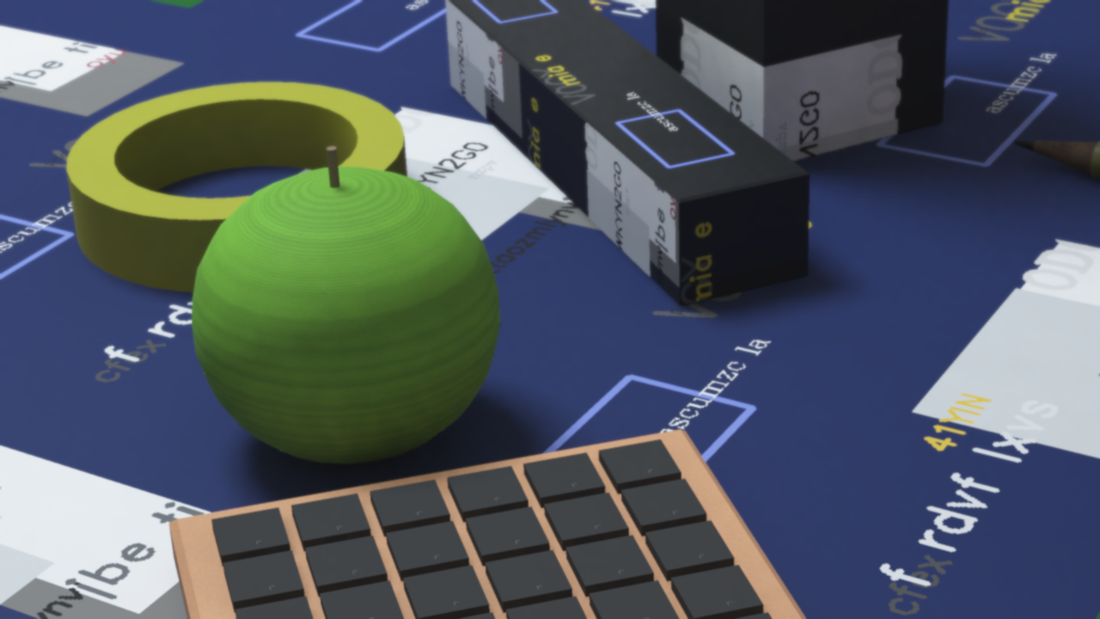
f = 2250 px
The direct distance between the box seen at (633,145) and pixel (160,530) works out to 19 centimeters.
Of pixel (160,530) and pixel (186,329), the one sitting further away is pixel (186,329).
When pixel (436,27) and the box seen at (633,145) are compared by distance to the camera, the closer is the box seen at (633,145).
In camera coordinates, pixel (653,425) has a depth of 59 centimeters.
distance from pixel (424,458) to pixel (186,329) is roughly 10 centimeters
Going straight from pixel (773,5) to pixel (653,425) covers 17 centimeters.
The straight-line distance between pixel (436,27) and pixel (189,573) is 38 centimeters.
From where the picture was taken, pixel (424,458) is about 58 centimeters away.
